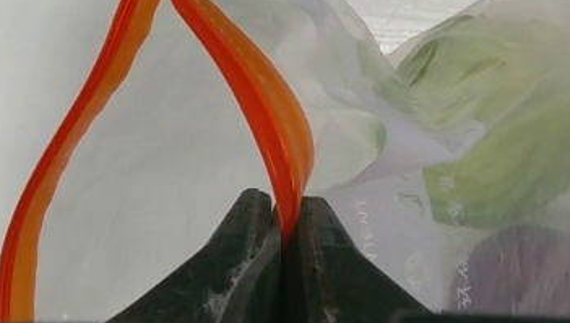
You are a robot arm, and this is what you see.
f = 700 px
camera depth of point (301,270) = 0.115 metres
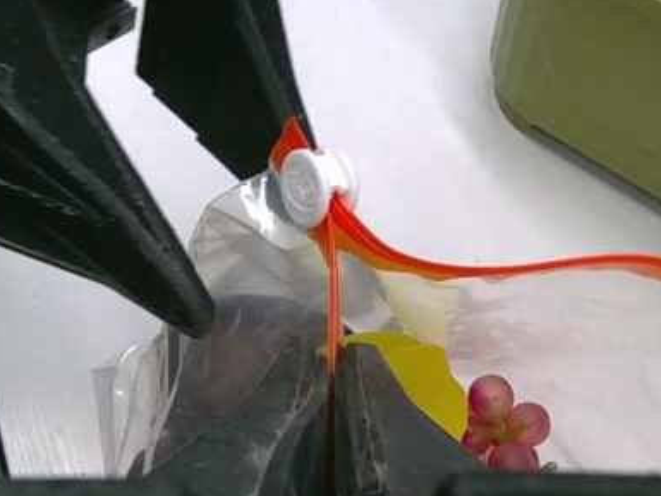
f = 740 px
camera depth of point (277,489) = 0.076 metres
